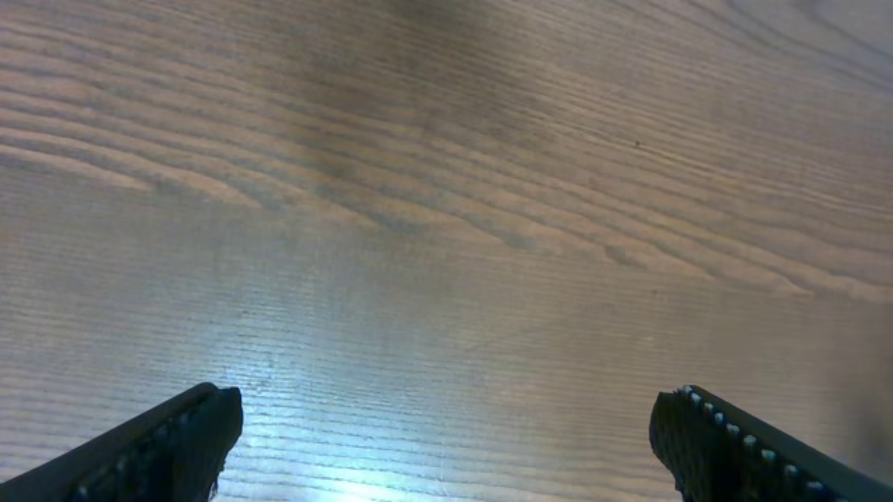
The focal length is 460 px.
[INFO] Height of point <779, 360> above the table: 0.0 cm
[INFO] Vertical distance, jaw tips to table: 20.7 cm
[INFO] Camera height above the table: 29.9 cm
